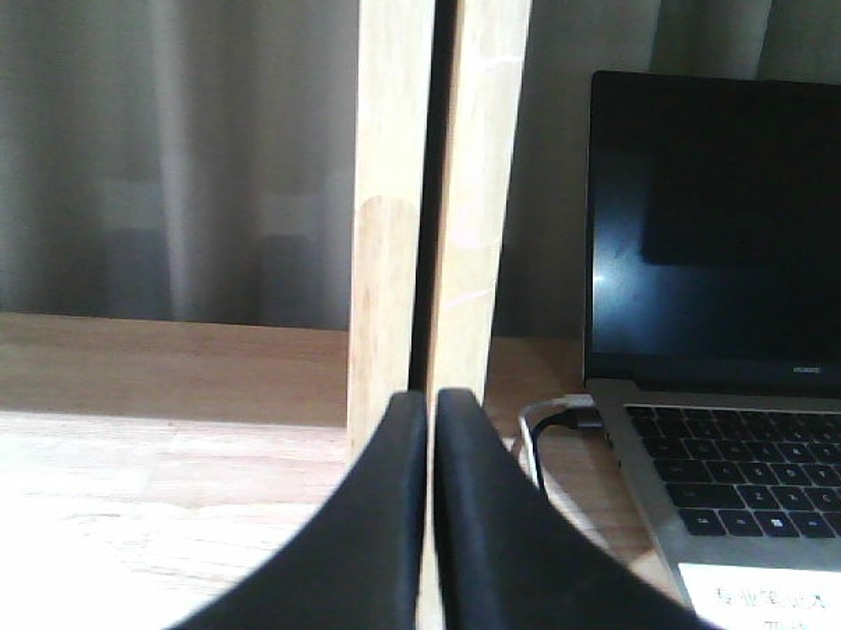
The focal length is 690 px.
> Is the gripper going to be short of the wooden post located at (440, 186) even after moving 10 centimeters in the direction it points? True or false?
false
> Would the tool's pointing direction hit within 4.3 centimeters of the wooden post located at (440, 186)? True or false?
true
